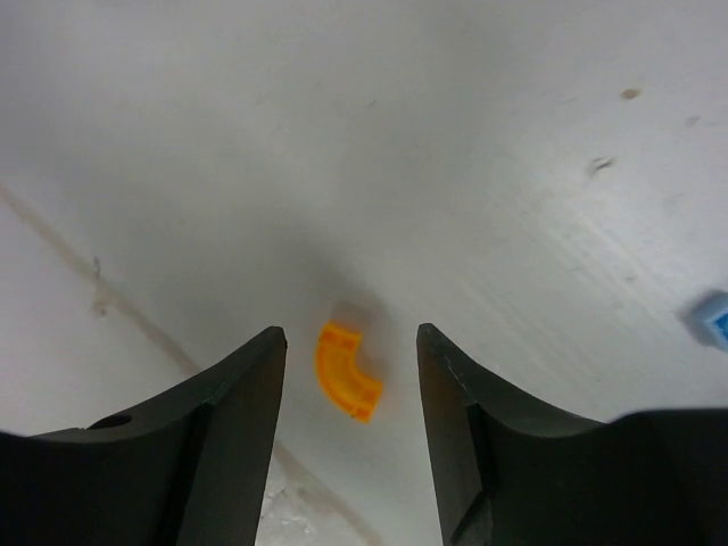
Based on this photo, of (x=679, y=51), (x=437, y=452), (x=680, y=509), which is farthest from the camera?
(x=679, y=51)

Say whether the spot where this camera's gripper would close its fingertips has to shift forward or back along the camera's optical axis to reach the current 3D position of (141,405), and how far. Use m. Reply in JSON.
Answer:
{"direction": "back", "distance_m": 0.065}

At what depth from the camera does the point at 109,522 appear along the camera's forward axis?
0.175ft

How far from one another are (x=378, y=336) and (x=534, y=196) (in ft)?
0.271

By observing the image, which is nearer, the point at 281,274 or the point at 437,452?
the point at 437,452

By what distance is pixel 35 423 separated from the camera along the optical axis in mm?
208

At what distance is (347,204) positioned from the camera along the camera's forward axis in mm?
181

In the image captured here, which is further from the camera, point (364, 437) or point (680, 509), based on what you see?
point (364, 437)

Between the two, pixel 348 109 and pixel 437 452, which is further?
pixel 348 109

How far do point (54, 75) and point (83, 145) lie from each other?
3.1cm

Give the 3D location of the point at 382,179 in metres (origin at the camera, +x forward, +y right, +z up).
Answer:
(0.178, 0.007, 0.038)

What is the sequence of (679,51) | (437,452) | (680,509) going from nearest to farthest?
(680,509)
(437,452)
(679,51)

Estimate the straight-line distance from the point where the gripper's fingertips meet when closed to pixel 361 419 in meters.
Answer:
0.051

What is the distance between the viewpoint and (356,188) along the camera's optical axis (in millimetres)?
180

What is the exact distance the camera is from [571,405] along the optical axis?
18.0cm

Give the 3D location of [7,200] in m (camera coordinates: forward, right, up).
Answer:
(0.198, -0.160, 0.034)

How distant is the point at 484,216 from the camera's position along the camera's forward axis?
0.576 feet

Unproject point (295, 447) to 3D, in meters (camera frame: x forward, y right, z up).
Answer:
(0.195, -0.031, -0.075)

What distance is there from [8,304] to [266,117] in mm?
146

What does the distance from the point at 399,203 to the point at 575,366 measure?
95 millimetres

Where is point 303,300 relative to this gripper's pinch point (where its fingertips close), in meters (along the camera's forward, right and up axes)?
(0.038, -0.021, 0.009)

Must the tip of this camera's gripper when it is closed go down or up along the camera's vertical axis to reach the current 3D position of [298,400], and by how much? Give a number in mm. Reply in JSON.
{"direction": "down", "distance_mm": 34}

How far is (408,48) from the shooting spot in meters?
0.171

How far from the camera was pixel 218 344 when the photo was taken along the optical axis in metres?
0.194

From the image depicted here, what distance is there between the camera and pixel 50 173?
0.194 meters

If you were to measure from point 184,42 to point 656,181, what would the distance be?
193 millimetres

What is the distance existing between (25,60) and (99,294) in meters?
0.104
